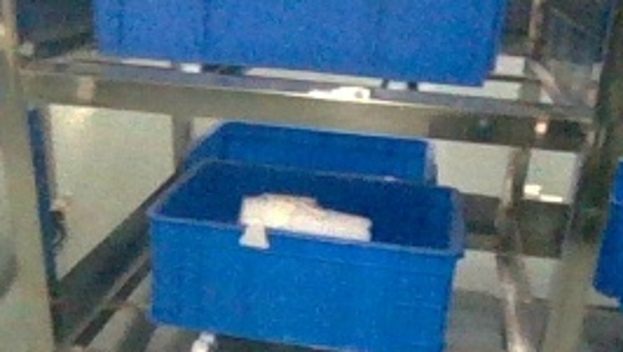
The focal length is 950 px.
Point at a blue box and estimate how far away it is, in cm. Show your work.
Pixel: (319, 292)
Edges: (152, 235), (454, 278)
Span in pixels = √((454 − 152)² + (278 − 235)²) = 305 px
Real span ≈ 40.6 cm
Depth = focal length × real span / span in pixels = 950 × 40.6 / 305 = 126.5 cm
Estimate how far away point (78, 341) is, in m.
1.358
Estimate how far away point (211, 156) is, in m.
1.725
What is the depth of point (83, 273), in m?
1.437
